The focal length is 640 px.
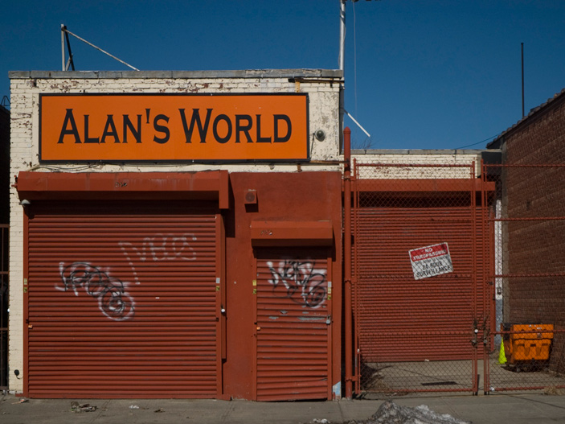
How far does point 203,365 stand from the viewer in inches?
377

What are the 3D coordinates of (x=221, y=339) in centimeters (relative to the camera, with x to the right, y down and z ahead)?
(-91, 189, 951)

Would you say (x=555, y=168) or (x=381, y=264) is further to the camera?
(x=381, y=264)

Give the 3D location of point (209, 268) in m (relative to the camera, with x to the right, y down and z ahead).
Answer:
(-1.11, 0.85, 9.69)

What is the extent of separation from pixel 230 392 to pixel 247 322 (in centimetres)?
107

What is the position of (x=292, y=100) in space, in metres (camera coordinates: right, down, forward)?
(0.16, -1.74, 9.92)

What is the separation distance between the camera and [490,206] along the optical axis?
14614mm

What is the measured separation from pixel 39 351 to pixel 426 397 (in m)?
5.88

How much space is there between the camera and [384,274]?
13.9 meters

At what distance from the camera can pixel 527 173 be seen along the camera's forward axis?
13154 mm

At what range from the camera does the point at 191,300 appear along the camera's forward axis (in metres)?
9.67

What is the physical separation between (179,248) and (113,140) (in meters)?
1.96

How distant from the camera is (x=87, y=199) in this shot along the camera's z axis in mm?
9767

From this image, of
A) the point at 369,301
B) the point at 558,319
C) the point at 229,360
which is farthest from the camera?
the point at 369,301

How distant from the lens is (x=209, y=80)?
32.6 feet

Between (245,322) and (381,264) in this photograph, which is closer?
(245,322)

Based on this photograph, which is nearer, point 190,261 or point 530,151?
point 190,261

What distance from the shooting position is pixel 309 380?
31.1 feet

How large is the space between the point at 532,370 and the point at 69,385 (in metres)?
8.30

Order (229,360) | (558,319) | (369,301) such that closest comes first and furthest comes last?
(229,360), (558,319), (369,301)

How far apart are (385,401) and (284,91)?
16.1 feet

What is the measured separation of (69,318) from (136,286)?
3.68 ft

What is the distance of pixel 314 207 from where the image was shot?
31.9ft
